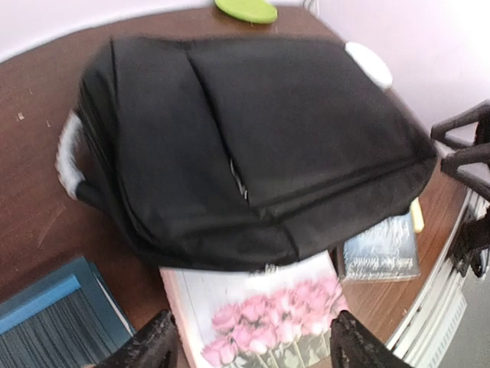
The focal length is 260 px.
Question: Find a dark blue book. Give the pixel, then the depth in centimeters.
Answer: (380, 248), 31 centimetres

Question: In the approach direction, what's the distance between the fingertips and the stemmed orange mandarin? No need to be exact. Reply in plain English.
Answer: No stemmed orange mandarin in view, so I can't say.

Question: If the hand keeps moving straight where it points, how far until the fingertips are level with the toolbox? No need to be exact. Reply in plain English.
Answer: I can't find the toolbox in this picture.

